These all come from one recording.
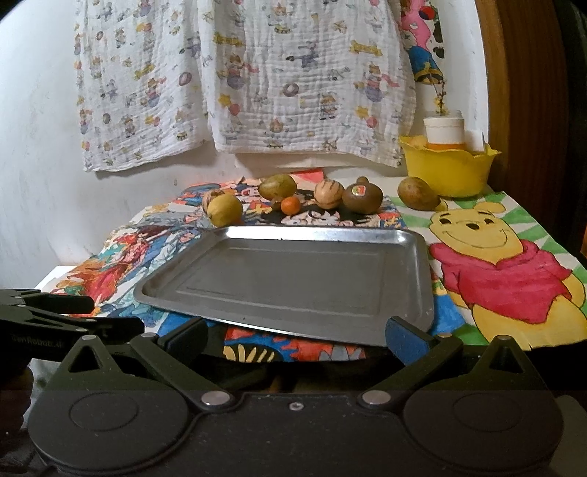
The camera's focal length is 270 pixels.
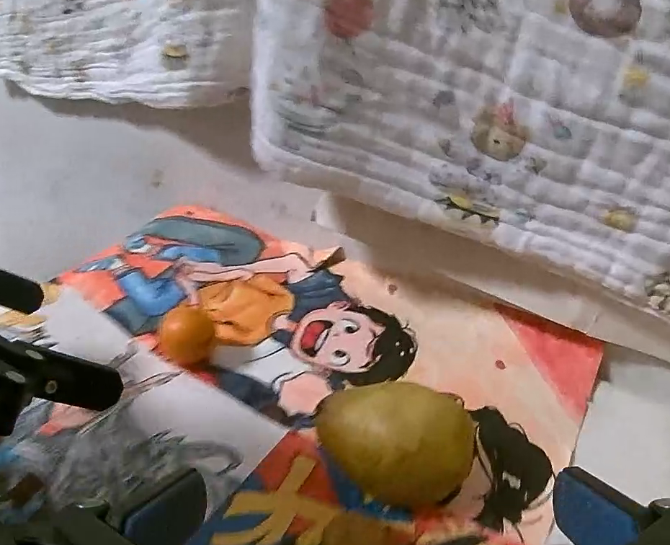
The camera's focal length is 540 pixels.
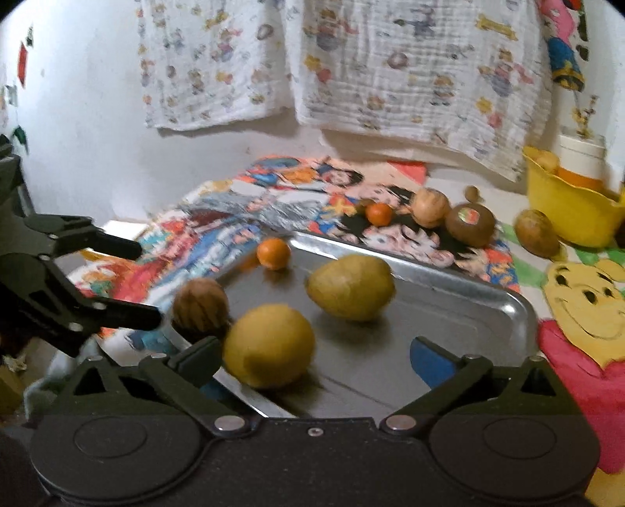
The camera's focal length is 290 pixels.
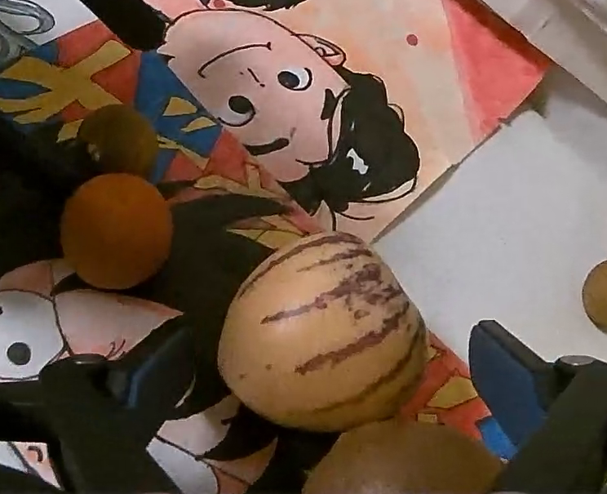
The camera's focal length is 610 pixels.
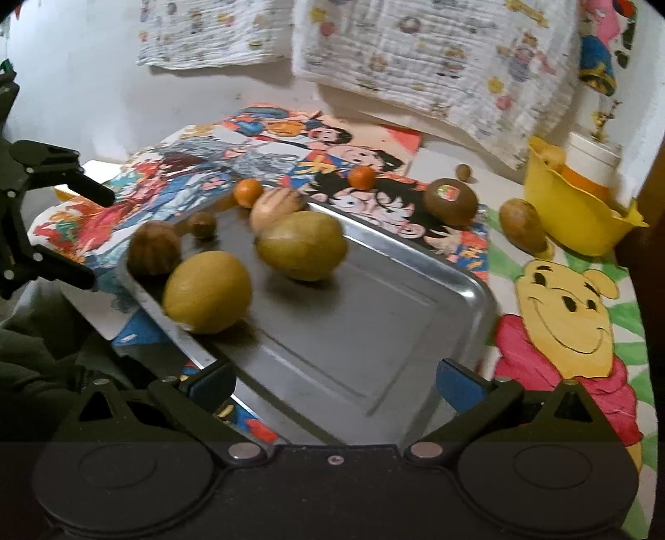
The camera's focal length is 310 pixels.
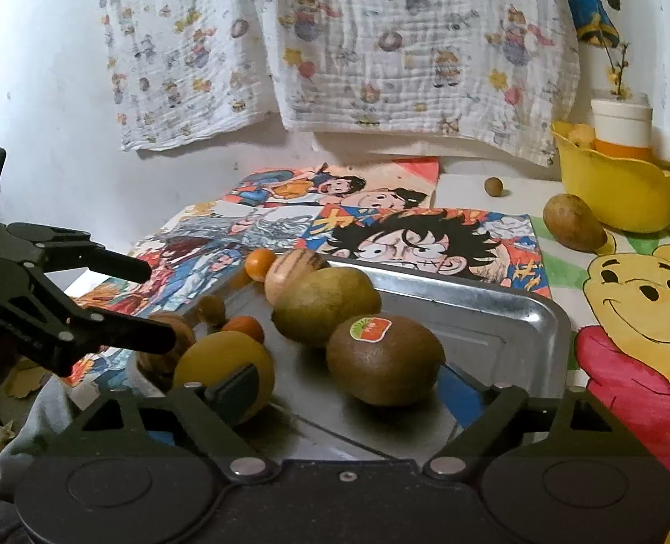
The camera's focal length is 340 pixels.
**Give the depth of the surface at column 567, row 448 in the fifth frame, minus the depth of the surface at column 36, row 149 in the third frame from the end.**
-124 mm

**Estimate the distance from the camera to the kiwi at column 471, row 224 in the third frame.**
about 305 mm

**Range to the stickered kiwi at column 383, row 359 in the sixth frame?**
about 161 mm

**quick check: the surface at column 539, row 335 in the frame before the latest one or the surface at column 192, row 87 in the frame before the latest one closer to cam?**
the surface at column 539, row 335 in the frame before the latest one

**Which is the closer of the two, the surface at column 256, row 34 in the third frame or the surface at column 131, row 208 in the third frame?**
the surface at column 256, row 34 in the third frame

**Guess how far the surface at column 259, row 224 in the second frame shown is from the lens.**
about 445 mm

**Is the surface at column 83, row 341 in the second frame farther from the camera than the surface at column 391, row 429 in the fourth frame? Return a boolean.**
true

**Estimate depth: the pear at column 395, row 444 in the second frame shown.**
about 214 mm

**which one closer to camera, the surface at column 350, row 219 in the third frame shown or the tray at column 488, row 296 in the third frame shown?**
the tray at column 488, row 296 in the third frame shown

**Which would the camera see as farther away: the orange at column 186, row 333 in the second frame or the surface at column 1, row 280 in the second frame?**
the orange at column 186, row 333 in the second frame

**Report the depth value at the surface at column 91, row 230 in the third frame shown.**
about 205 mm

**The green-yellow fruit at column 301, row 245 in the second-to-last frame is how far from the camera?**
about 226 mm

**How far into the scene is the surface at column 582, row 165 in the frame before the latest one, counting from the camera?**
about 286 mm

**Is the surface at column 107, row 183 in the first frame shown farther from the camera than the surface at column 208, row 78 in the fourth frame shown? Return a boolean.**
true

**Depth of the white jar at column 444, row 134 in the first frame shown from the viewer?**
about 418 mm

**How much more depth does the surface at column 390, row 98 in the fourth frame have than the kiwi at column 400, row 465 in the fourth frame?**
about 130 mm

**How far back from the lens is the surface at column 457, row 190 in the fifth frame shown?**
about 318 mm

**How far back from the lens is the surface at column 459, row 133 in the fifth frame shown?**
about 461 mm

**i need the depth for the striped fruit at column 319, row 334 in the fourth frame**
about 144 mm

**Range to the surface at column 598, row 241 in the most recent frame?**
about 269 mm

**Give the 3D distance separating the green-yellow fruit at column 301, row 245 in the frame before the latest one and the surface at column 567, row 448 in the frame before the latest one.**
about 206 mm

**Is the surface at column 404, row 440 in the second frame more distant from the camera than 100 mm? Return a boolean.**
true

